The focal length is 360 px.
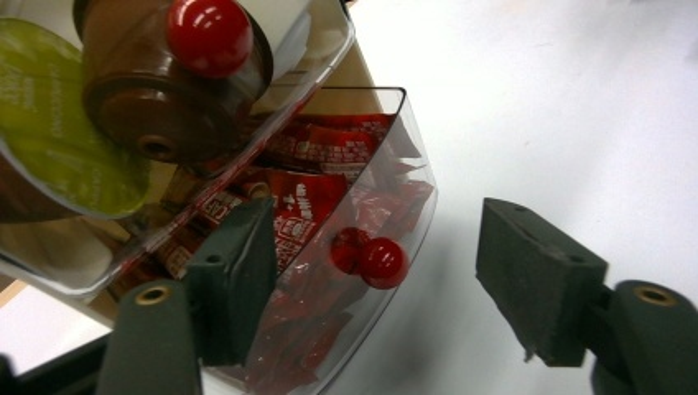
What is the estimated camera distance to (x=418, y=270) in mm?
177

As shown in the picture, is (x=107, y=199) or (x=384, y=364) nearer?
(x=107, y=199)

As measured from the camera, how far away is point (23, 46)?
84mm

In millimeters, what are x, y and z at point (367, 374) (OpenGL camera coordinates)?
(8, -76, -153)

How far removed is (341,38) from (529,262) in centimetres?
9.6

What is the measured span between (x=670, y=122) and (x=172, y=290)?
23.0cm

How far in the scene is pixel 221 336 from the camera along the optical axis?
6.9 centimetres

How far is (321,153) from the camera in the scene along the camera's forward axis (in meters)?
0.15

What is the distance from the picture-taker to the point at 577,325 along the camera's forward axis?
0.07m

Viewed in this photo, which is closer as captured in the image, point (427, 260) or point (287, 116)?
point (287, 116)

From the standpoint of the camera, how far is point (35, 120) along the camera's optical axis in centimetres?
7.8

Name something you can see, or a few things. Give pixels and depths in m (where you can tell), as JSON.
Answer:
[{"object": "clear drawer", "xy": [387, 190]}, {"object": "small red knob", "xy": [382, 262], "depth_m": 0.107}]

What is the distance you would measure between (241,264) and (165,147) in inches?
1.68

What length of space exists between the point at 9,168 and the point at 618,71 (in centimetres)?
28.1

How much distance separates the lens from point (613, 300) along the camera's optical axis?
2.43 inches

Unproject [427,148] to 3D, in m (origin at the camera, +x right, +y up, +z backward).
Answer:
(0.052, 0.032, -0.236)

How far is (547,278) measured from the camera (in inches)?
2.74

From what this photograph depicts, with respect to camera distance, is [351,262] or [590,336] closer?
[590,336]
